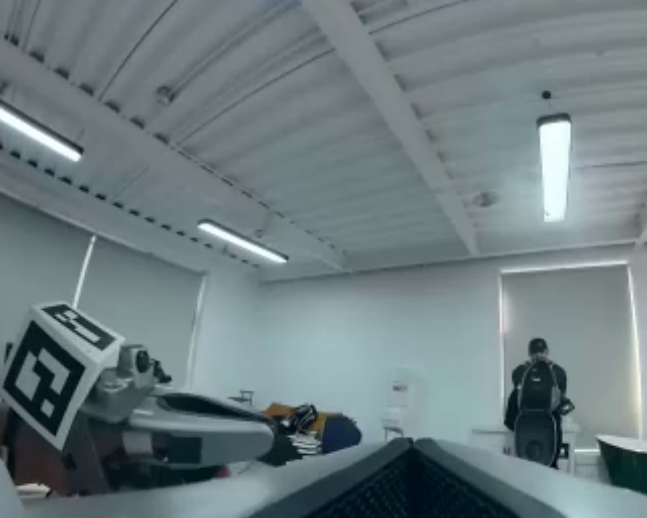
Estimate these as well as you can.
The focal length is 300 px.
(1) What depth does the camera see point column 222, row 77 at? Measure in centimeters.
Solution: It's about 182.7 centimeters away.
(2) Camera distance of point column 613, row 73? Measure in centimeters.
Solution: Around 104.1 centimeters.
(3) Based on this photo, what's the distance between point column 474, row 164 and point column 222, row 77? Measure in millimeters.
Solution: 1838 millimeters or so.
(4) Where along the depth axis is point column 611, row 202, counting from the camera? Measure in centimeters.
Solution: It's about 196.5 centimeters away.
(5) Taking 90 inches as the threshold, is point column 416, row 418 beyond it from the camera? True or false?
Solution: True
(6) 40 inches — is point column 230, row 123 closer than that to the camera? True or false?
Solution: False
